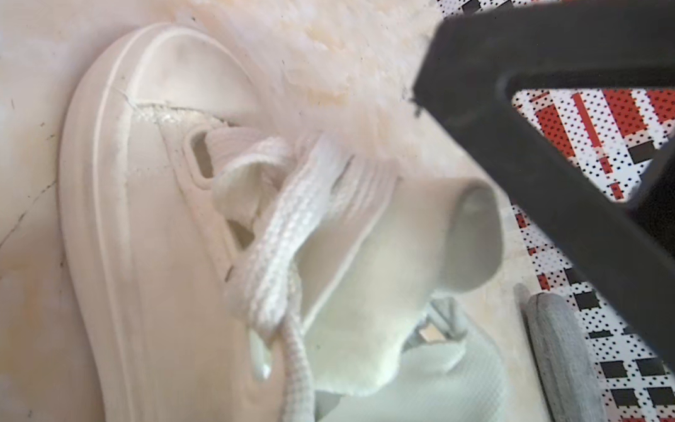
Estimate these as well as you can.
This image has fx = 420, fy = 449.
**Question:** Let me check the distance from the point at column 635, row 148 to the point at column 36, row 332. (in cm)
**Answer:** Around 62.6 centimetres, point to point.

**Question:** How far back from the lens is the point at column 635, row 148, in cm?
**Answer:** Maybe 57.1 centimetres.

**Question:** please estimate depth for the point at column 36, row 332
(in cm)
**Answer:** 12.1 centimetres or so.

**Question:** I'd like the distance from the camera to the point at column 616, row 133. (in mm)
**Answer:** It's 580 millimetres away.

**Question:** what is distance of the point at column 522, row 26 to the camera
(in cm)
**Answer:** That's 7.9 centimetres.

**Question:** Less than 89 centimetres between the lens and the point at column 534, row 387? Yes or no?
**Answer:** yes

